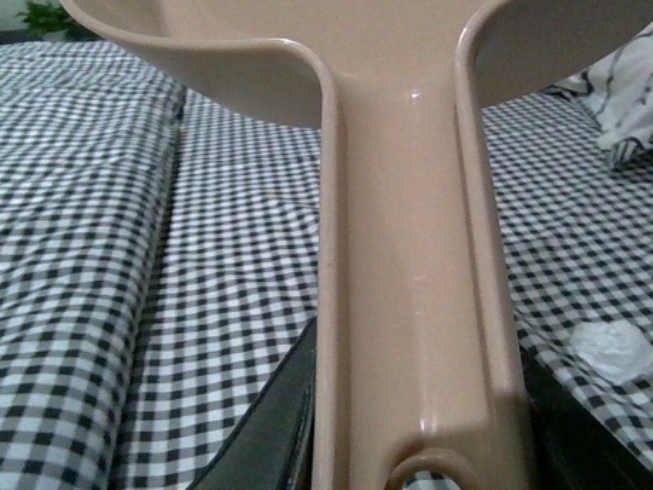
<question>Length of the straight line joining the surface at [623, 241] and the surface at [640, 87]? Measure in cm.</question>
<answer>29.1 cm</answer>
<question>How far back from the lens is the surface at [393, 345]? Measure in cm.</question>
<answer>8.5 cm</answer>
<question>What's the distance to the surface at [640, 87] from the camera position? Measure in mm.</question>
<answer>791 mm</answer>
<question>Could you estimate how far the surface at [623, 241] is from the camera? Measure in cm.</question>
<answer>64.3 cm</answer>
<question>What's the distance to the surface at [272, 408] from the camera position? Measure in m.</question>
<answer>0.073 m</answer>
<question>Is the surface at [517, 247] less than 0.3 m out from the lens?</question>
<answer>no</answer>
